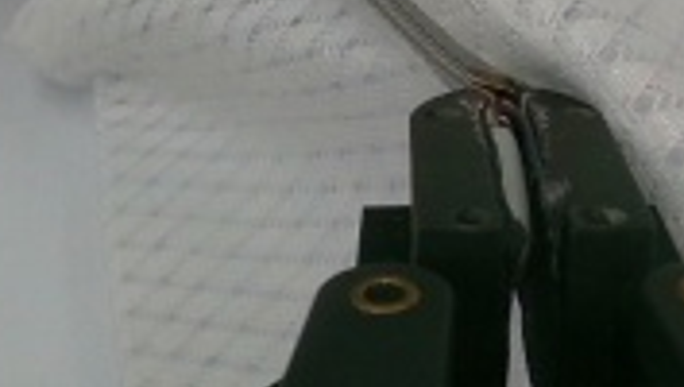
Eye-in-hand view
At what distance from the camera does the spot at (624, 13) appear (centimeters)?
10.5 centimeters
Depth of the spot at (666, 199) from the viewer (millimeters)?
96 millimeters
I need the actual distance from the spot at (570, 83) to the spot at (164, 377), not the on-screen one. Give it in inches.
3.6 inches
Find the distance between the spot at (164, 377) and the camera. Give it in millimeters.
154 millimeters
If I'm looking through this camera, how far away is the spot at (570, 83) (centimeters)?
10.1 centimeters
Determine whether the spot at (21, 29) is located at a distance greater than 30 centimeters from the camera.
no
